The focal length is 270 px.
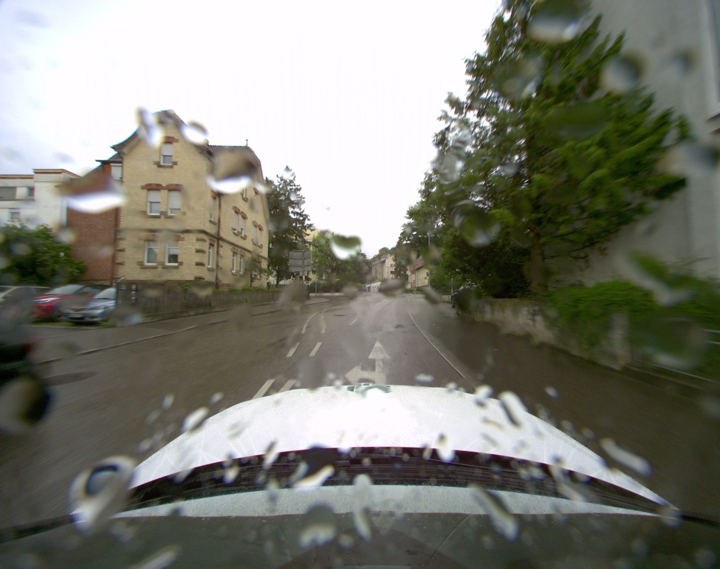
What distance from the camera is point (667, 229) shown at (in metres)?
5.27

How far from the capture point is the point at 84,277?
15.9 meters

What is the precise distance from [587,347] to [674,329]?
1.15 meters

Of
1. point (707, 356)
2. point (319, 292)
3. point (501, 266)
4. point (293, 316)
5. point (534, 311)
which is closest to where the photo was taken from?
point (707, 356)

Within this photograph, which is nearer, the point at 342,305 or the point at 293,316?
the point at 293,316

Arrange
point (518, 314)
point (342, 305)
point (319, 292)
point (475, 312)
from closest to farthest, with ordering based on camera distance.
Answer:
1. point (518, 314)
2. point (475, 312)
3. point (342, 305)
4. point (319, 292)

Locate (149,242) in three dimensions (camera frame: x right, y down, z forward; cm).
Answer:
(-1303, -243, 1626)

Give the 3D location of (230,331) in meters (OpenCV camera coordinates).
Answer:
(-4.72, 1.68, 9.42)

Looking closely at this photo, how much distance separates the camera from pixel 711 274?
4506 millimetres

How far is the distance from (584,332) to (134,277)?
823 inches

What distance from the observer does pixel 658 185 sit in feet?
16.8

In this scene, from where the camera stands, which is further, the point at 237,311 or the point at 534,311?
the point at 237,311

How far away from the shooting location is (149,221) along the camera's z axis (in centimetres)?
1614

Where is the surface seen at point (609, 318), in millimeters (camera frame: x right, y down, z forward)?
(4161, 597, 4582)

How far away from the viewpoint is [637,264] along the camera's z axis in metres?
5.83

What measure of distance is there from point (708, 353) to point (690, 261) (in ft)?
5.29

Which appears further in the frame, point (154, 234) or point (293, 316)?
point (154, 234)

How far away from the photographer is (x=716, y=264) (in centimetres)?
446

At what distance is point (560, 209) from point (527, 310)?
2.60 metres

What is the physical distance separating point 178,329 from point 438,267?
1075 centimetres

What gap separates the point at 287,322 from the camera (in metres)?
11.8

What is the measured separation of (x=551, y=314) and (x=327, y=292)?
132ft

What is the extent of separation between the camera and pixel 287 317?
1346cm
